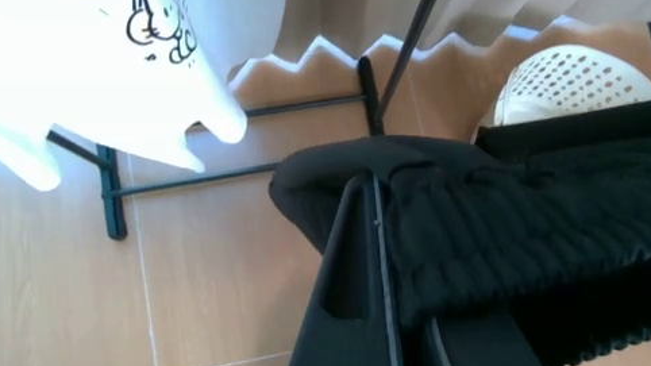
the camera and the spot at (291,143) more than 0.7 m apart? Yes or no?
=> yes
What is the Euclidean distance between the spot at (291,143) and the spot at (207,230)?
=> approx. 0.34 m
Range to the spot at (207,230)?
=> approx. 1.25 m
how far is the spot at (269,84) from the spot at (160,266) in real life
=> approx. 0.60 m
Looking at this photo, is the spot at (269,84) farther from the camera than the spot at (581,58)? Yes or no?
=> yes
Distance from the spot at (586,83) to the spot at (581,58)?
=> approx. 0.09 m
